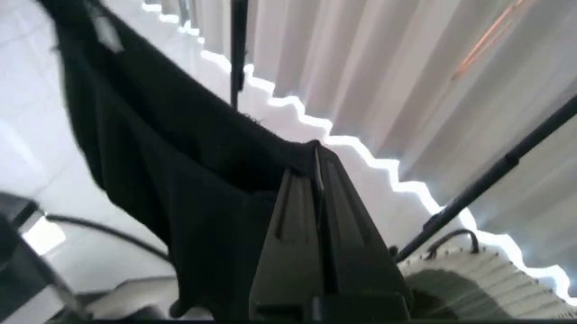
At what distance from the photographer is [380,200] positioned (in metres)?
1.319

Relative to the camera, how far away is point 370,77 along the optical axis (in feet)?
3.929

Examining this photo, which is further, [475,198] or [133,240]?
[133,240]

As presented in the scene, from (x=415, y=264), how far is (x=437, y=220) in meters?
0.119

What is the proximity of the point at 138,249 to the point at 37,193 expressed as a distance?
0.470 m

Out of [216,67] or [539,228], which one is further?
[216,67]

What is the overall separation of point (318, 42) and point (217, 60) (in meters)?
0.737

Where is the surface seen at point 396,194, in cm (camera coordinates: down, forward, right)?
(16.2, 134.4, 50.1)

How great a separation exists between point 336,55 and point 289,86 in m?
0.362

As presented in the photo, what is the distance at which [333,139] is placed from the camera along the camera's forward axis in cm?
146.9

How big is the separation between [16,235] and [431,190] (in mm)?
1348

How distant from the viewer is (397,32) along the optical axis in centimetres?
104.2

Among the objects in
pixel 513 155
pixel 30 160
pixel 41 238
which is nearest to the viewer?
pixel 513 155

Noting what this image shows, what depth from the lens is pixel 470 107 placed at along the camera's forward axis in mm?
1003

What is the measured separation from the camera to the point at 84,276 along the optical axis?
3.085 ft

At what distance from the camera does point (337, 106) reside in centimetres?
136.0

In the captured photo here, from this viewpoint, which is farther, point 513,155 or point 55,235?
point 55,235

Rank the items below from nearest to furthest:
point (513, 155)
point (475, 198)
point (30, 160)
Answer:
point (513, 155), point (475, 198), point (30, 160)

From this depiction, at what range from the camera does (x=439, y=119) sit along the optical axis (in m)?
1.094

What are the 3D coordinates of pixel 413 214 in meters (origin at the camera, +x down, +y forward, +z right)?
(0.245, 1.292, 0.559)

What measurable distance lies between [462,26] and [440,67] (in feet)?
0.468

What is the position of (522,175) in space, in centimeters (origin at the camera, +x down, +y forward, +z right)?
(5.8, 101.2, 82.5)

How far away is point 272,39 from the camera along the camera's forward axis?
4.691 feet
